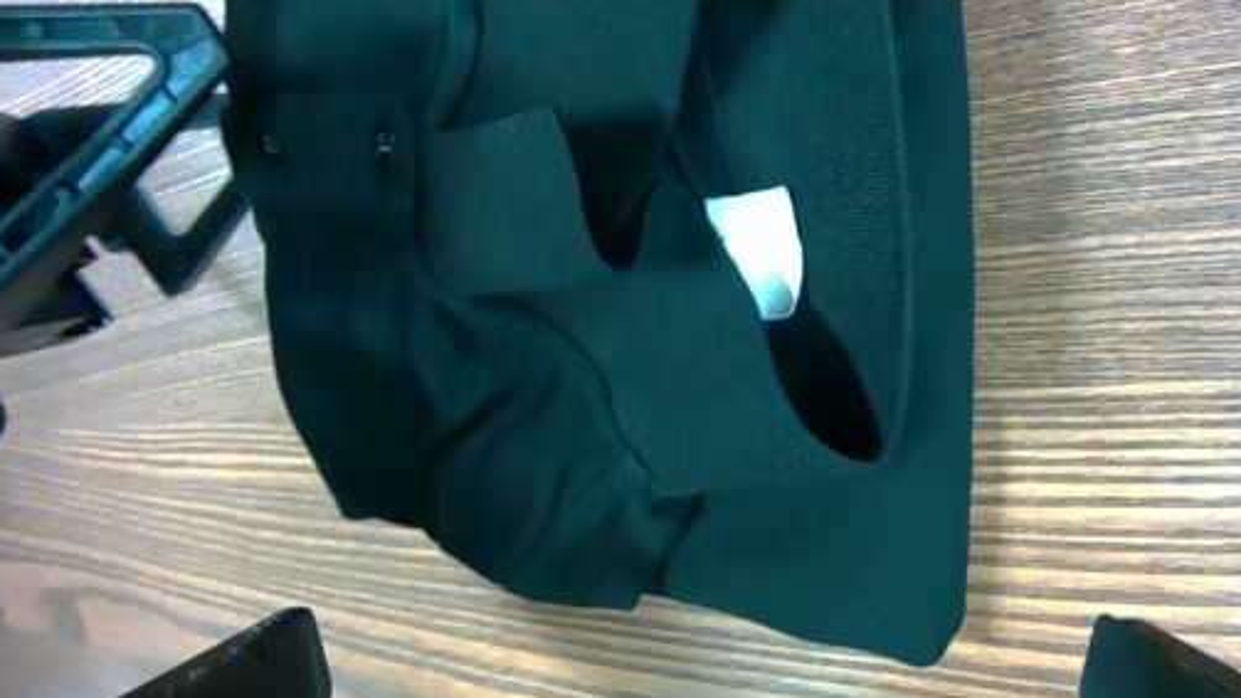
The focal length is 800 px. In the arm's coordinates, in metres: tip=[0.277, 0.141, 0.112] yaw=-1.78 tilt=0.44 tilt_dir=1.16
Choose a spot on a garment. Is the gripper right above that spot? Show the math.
Garment: pixel (519, 80)
Spot straight below the gripper: (919, 365)
Offset right in the picture ≈ -0.114 m
Offset up in the picture ≈ 0.063 m
Picture right, in the arm's axes = (cos(yaw), sin(yaw)) = (cos(-1.78), sin(-1.78)) = (-0.208, -0.978)
Picture up, in the arm's axes = (-sin(yaw), cos(yaw)) = (0.978, -0.208)
Move = offset right · picture right + offset up · picture up = -0.114 · (-0.208, -0.978) + 0.063 · (0.978, -0.208) = (0.085, 0.098) m
Goal = tip + move = (0.277, 0.141) + (0.085, 0.098) = (0.362, 0.239) m
Distance to move = √(0.085² + 0.098²) = 0.130 m
Lined up (within 0.02 m)? 0.130 ≥ 0.02, so no
